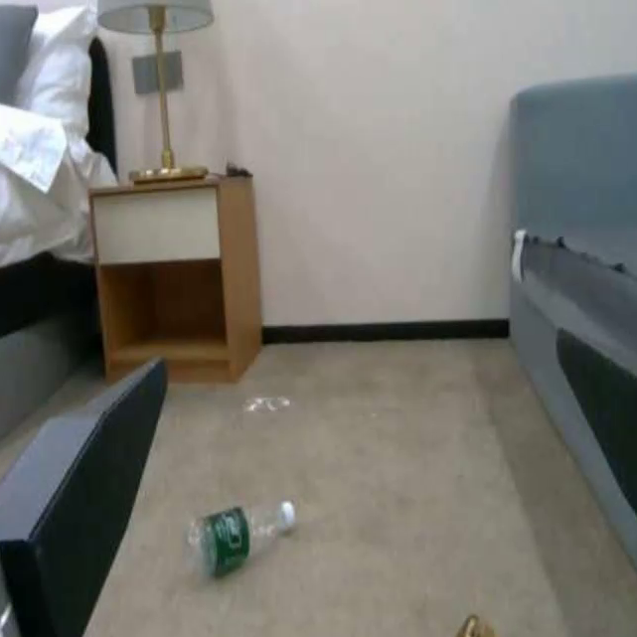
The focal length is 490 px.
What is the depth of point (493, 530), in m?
0.767
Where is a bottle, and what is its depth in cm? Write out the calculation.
Position in the image: (238, 536)
Edges: (197, 553), (296, 510)
Apparent size = √((296 - 197)² + (553 - 510)²) = 108 px
True size ≈ 16.3 cm
Depth = focal length · true size / apparent size = 490 · 16.3 / 108 = 74.0 cm
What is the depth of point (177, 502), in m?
0.896
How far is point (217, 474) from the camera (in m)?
0.971
